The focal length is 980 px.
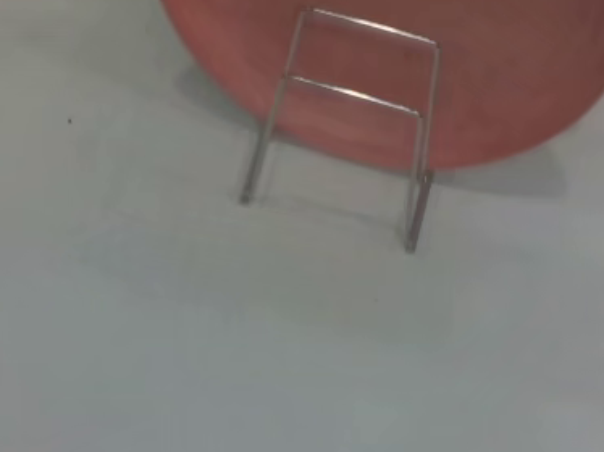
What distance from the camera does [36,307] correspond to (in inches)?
17.79

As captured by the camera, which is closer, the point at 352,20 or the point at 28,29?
the point at 352,20

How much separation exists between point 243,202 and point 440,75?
0.110 meters

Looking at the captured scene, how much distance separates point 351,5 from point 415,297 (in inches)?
5.41

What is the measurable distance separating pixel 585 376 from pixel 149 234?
213 mm

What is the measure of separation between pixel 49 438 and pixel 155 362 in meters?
0.058

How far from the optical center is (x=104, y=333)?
1.470 feet

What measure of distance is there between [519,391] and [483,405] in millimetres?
18

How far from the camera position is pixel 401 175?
1.632ft

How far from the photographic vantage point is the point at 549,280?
1.556ft

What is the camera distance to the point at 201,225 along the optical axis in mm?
478

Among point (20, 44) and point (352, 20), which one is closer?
point (352, 20)

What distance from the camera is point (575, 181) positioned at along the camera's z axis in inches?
19.72

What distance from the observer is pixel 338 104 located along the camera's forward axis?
1.613 ft

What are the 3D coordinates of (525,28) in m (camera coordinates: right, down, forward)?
(0.093, -0.082, 0.428)

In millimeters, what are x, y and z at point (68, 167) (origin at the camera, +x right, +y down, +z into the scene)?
(-117, -30, 489)

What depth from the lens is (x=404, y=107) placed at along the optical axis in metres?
0.482

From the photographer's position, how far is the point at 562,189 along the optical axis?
0.498 meters

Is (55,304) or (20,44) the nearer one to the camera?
(55,304)

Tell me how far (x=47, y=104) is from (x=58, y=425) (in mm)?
172

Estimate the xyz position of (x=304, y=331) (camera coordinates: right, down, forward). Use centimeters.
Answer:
(0.1, 4.9, 45.4)
